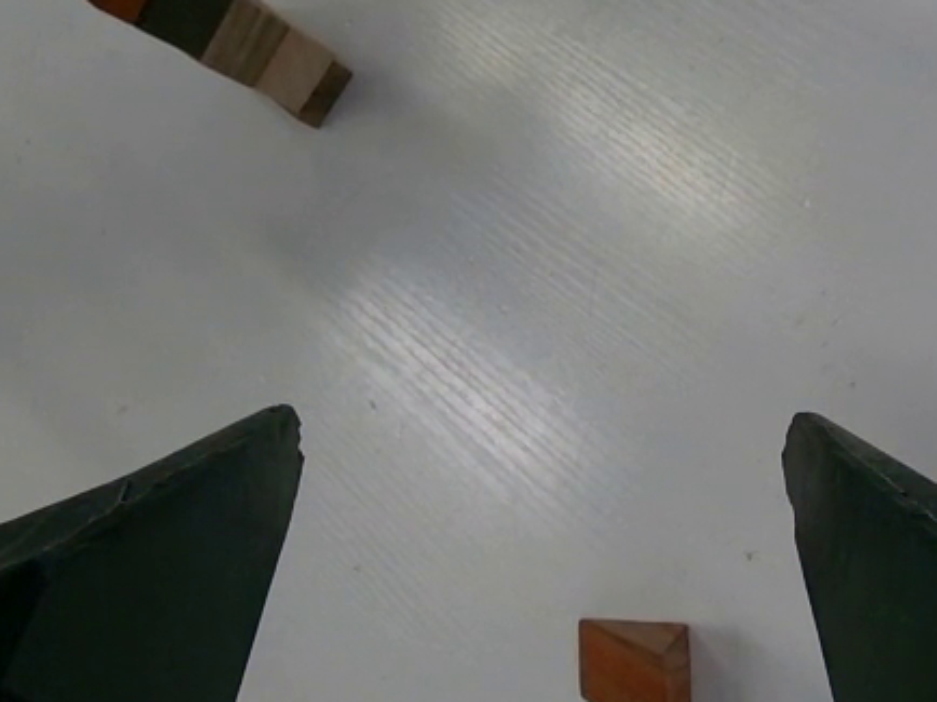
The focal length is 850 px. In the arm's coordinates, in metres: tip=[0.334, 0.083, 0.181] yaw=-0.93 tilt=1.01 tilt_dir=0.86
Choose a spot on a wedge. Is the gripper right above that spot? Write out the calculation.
Wedge: at (637, 677)
Where the gripper would land: (714, 417)
Offset right in the image ≈ -0.022 m
Offset up in the image ≈ -0.086 m
Image right, in the arm's axes = (cos(yaw), sin(yaw)) = (cos(-0.93), sin(-0.93)) = (0.598, -0.802)
Image up, in the arm's axes = (-sin(yaw), cos(yaw)) = (0.802, 0.598)
Move = offset right * image right + offset up * image up = -0.022 * (0.598, -0.802) + (-0.086) * (0.802, 0.598) = (-0.082, -0.034) m
New position = tip + move = (0.334, 0.083) + (-0.082, -0.034) = (0.252, 0.049) m
Distance to move = sqrt((-0.082)^2 + (-0.034)^2) = 0.089 m
Lined up (within 0.02 m)? 0.089 >= 0.02, so no
